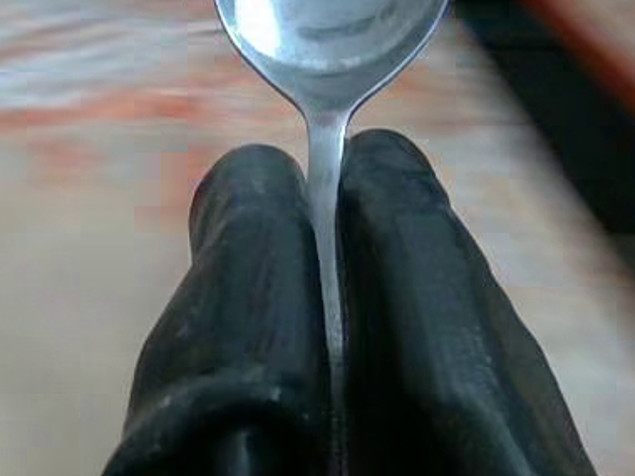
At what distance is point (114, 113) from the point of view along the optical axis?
0.347 m

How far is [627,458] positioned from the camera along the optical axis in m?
0.193

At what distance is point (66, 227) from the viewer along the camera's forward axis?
0.266 meters

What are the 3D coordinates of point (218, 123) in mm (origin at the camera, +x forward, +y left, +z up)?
(343, 50, 58)

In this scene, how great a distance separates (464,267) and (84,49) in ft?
1.304

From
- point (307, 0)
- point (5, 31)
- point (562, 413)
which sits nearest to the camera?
point (562, 413)

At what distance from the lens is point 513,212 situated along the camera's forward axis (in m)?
0.291

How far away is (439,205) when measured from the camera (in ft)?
0.259

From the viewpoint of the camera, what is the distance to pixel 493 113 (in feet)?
1.211

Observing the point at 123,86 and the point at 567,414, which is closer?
the point at 567,414

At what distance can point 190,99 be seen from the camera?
36.3 cm

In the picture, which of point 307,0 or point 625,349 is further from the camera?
point 625,349

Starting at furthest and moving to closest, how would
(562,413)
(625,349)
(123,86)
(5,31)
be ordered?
(5,31) > (123,86) > (625,349) > (562,413)

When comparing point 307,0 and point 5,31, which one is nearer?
point 307,0

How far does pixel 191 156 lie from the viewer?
317 mm

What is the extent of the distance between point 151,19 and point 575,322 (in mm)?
347

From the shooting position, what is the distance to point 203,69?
15.58 inches

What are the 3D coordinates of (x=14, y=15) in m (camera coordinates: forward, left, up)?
(0.455, 0.205, 0.150)

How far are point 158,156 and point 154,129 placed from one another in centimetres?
2.7

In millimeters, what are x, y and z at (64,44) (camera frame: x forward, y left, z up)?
(418, 156, 119)

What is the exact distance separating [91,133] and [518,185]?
0.203 meters

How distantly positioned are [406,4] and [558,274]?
175mm

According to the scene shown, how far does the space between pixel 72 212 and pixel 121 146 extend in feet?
0.185
